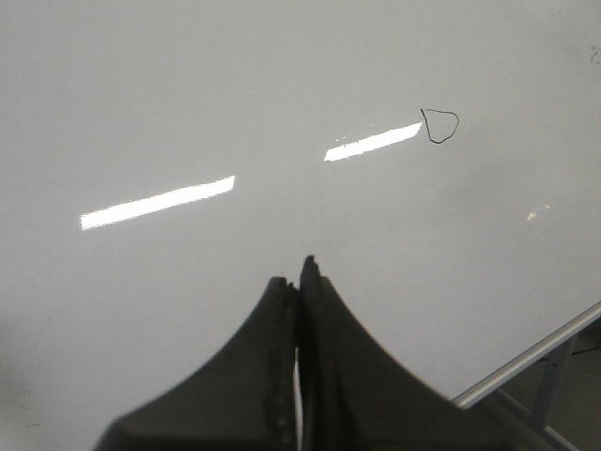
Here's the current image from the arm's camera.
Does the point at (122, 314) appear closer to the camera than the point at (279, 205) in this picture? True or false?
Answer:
True.
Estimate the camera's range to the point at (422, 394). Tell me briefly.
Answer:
Close to 6.9 centimeters.
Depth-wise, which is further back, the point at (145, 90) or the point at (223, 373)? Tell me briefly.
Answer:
The point at (145, 90) sits farther back.
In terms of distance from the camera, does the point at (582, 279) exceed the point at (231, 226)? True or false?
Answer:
True.
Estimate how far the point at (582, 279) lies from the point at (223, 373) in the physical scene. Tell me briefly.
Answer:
Close to 65.6 centimeters.
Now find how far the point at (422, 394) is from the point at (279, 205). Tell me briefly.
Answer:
Around 36.0 centimeters.
